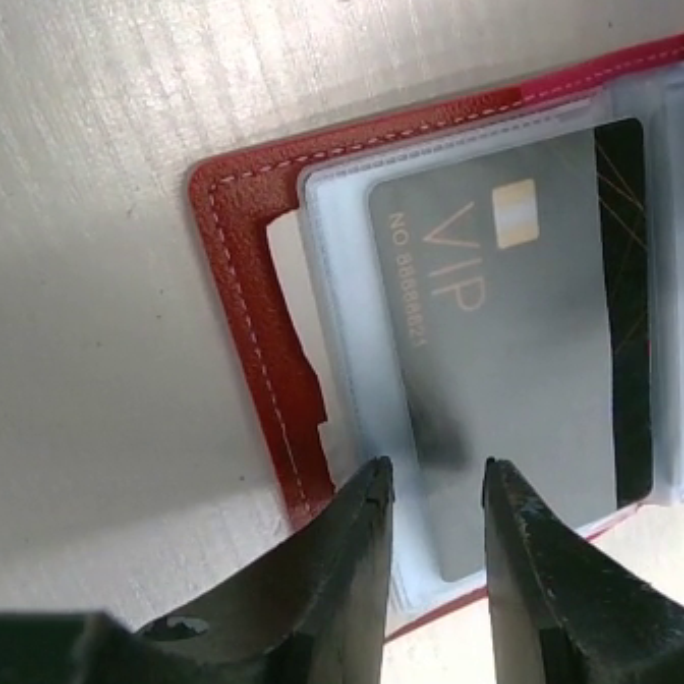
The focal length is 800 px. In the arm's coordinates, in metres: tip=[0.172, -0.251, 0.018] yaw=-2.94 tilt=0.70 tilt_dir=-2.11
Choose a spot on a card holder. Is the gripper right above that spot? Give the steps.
Card holder: at (233, 271)
Where the gripper would land: (425, 468)
Offset right in the image ≈ -0.031 m
Offset up in the image ≈ 0.041 m
Image right, in the arm's axes = (cos(yaw), sin(yaw)) = (cos(-2.94), sin(-2.94)) = (-0.980, -0.200)
Image up, in the arm's axes = (-sin(yaw), cos(yaw)) = (0.200, -0.980)
Move = offset right × image right + offset up × image up = -0.031 × (-0.980, -0.200) + 0.041 × (0.200, -0.980) = (0.039, -0.034) m
Goal = tip + move = (0.172, -0.251) + (0.039, -0.034) = (0.211, -0.285) m
Length of the move = √(0.039² + (-0.034)²) = 0.052 m
Lined up (within 0.02 m)? 0.052 ≥ 0.02, so no
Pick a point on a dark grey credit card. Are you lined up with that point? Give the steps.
Dark grey credit card: at (501, 332)
Where the gripper would land: (425, 468)
Offset right in the image ≈ 0.016 m
Offset up in the image ≈ 0.024 m
Image right, in the arm's axes = (cos(yaw), sin(yaw)) = (cos(-2.94), sin(-2.94)) = (-0.980, -0.200)
Image up, in the arm's axes = (-sin(yaw), cos(yaw)) = (0.200, -0.980)
Move = offset right × image right + offset up × image up = 0.016 × (-0.980, -0.200) + 0.024 × (0.200, -0.980) = (-0.011, -0.027) m
Goal = tip + move = (0.172, -0.251) + (-0.011, -0.027) = (0.161, -0.278) m
Length of the move = √((-0.011)² + (-0.027)²) = 0.029 m
Lined up (within 0.02 m)? 0.029 ≥ 0.02, so no
